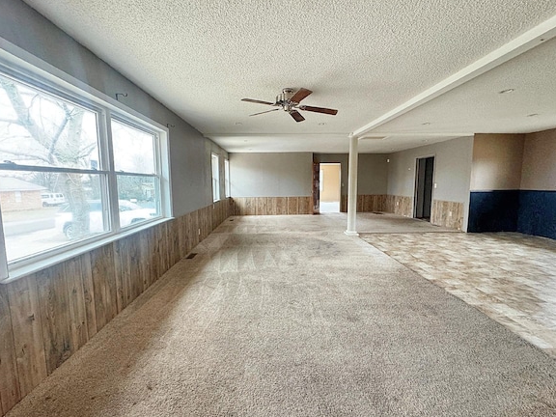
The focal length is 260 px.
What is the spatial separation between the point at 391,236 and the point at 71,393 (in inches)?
242

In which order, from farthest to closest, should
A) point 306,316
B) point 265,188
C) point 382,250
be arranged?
1. point 265,188
2. point 382,250
3. point 306,316

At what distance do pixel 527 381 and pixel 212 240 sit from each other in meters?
5.17

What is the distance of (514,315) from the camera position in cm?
251

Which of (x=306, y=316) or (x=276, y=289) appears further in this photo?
(x=276, y=289)

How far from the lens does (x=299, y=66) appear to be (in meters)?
2.59

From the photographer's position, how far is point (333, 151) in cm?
997

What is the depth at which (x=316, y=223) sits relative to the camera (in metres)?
8.11

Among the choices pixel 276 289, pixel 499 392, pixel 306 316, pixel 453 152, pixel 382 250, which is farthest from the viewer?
pixel 453 152

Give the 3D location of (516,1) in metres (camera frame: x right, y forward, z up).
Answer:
(1.55, 1.69, 1.34)

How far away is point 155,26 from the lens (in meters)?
1.90

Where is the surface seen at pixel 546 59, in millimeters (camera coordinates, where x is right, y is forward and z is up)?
(2570, 2489, 1425)

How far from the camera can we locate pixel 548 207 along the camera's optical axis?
5900mm

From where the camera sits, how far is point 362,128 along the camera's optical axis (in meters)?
5.73

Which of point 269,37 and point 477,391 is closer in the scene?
point 477,391

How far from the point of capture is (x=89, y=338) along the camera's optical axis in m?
2.13

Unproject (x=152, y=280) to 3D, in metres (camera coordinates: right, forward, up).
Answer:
(-1.64, 3.33, -0.94)

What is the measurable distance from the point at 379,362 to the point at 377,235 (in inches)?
189

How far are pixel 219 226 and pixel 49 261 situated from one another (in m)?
5.96

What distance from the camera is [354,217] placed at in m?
6.43

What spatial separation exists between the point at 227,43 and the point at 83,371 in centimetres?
272

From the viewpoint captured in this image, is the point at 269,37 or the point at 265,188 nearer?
the point at 269,37

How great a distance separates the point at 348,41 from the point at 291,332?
250cm
